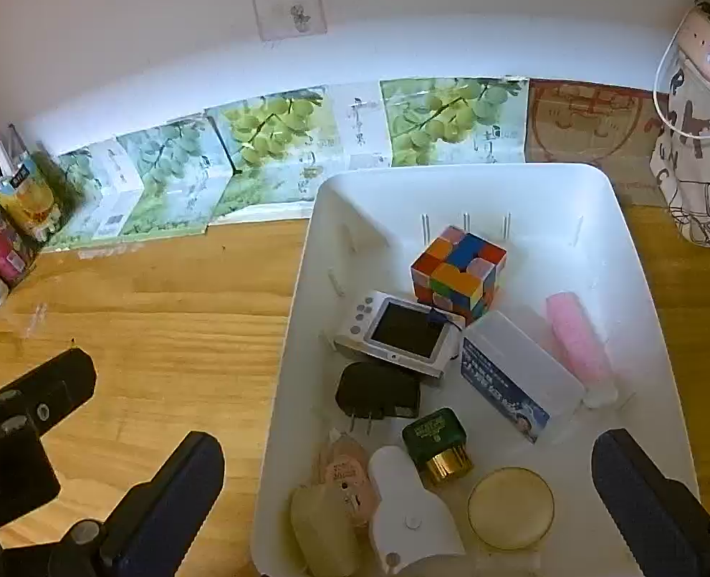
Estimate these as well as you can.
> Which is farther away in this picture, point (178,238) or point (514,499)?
point (178,238)
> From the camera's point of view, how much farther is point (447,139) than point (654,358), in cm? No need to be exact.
roughly 18 cm
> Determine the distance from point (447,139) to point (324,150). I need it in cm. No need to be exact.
roughly 12 cm
